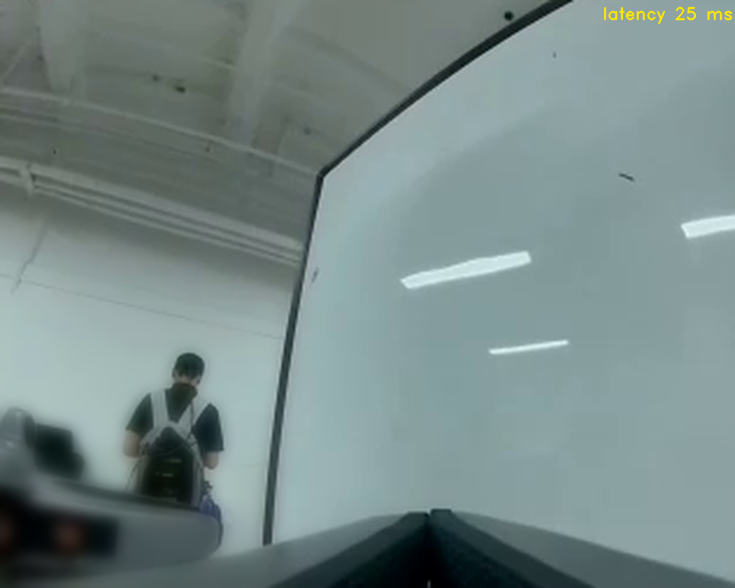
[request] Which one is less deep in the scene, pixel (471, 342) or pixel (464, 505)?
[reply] pixel (464, 505)
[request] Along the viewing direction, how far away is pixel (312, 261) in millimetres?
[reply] around 499 mm
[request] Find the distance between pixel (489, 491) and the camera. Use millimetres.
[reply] around 182 mm
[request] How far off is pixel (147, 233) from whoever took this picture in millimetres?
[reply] around 2827 mm
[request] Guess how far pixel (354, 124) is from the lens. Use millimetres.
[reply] around 2974 mm
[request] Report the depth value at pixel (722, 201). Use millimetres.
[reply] around 129 mm
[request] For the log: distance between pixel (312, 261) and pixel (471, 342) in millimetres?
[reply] around 313 mm
